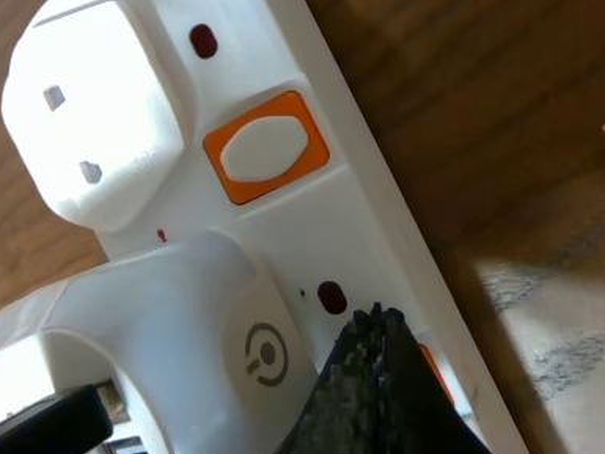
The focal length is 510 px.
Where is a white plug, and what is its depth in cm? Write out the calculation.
Location: (85, 104)
Opposite edges: (46, 23), (139, 209)
Size in pixels = √((139 - 46)² + (209 - 23)²) = 208 px
Actual size ≈ 4.5 cm
Distance from the camera = focal length × actual size / size in pixels = 510 × 4.5 / 208 = 11.0 cm
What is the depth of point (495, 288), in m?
0.111
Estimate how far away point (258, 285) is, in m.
0.091
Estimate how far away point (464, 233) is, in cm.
11.1
